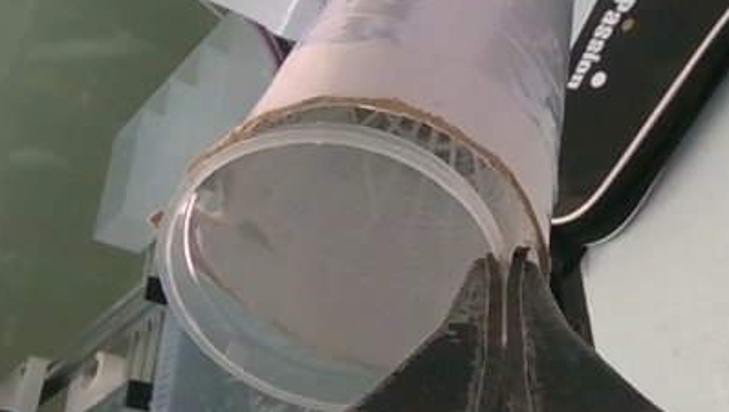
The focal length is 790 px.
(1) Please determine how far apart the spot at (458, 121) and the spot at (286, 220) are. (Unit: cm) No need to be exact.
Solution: approx. 4 centimeters
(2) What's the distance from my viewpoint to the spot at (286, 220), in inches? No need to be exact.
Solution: approx. 6 inches
